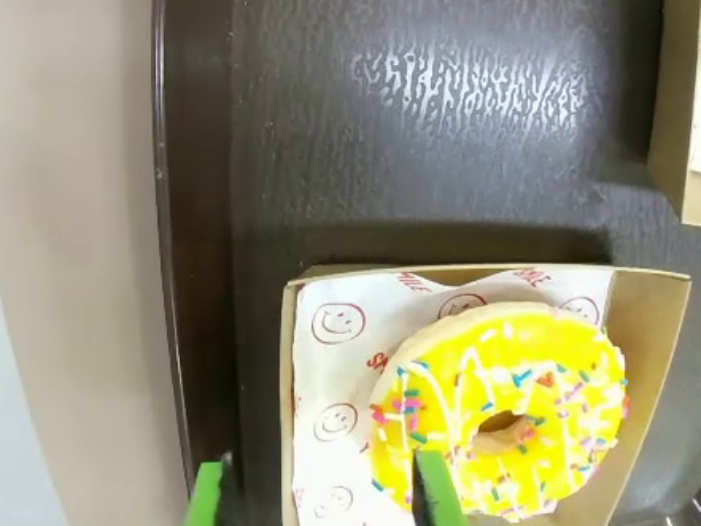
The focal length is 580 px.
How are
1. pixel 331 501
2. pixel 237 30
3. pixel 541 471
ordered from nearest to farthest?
pixel 237 30
pixel 541 471
pixel 331 501

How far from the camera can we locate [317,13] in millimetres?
159

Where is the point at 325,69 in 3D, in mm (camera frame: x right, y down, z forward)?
(-8, -58, 166)

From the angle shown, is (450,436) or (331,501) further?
(331,501)

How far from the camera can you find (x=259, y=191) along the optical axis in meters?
0.179

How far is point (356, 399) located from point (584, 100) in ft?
0.418

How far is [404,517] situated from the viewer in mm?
224

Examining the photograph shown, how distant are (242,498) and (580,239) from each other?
0.563ft

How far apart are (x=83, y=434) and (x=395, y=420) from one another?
0.427ft

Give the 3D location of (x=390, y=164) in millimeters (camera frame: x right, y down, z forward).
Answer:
(12, -31, 179)

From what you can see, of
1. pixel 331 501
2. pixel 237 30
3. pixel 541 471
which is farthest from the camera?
pixel 331 501

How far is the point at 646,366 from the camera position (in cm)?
18.6

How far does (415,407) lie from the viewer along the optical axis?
0.170 m

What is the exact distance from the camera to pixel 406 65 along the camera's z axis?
16.8 centimetres

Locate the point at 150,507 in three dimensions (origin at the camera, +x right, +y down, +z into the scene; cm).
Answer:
(-8.9, 10.8, 22.9)

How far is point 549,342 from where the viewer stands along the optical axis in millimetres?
168

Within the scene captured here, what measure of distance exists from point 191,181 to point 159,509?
0.510 ft

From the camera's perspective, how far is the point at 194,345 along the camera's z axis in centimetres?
17.5

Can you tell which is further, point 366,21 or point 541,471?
point 541,471

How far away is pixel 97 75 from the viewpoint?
0.161 meters

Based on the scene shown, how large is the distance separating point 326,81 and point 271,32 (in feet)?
0.074

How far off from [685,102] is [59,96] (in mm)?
192
